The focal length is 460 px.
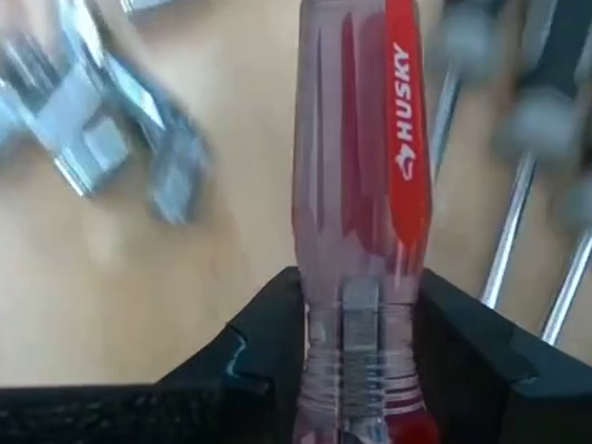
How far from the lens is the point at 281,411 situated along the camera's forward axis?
0.215 ft

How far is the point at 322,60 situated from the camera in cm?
8.9

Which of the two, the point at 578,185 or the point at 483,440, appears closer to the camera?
the point at 483,440

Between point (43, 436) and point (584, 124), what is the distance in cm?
13.5

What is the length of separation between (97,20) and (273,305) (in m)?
0.134

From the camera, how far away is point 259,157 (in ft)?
0.469

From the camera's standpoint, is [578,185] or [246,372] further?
[578,185]

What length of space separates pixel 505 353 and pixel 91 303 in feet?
0.373

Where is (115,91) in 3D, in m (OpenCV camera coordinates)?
(-0.053, -0.038, 0.139)

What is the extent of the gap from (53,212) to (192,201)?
45 millimetres

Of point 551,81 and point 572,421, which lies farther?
point 551,81

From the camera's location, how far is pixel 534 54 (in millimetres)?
124

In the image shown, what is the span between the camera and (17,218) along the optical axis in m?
0.147

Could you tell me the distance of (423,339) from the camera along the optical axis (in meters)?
0.088

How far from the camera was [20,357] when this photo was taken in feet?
0.444

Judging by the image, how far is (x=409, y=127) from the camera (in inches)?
3.39

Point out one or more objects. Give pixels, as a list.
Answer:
- clear-and-red screwdriver handle (353, 155)

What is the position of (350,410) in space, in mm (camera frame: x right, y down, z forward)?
(9, 31, 77)
